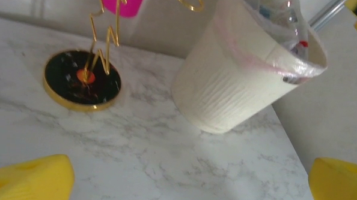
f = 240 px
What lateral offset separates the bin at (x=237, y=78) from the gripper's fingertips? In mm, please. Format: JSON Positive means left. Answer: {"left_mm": -90}
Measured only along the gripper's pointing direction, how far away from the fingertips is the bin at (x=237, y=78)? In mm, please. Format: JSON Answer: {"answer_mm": 358}
